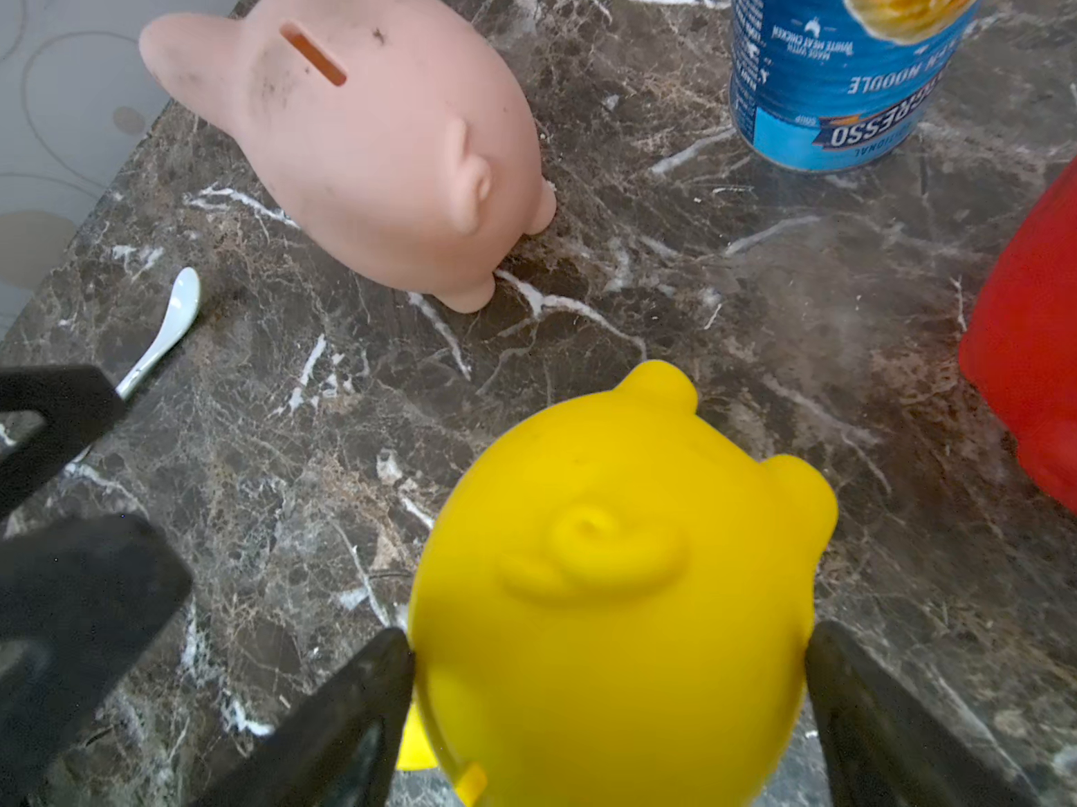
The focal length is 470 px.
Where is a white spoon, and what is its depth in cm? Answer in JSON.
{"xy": [185, 298], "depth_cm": 25.9}
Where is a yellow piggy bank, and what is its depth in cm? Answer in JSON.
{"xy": [613, 604], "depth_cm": 8.2}
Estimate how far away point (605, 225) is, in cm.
22.2
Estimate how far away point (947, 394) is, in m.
0.175
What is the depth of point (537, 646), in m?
0.082
